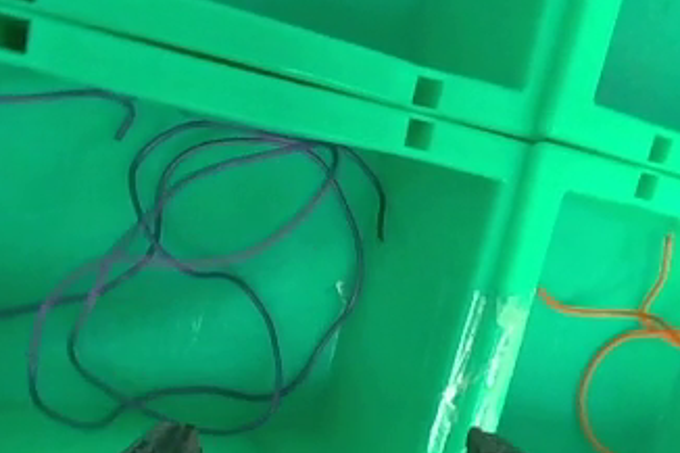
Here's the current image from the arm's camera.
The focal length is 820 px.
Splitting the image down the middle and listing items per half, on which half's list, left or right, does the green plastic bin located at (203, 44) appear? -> left
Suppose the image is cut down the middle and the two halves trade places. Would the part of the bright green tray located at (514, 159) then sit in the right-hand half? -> no
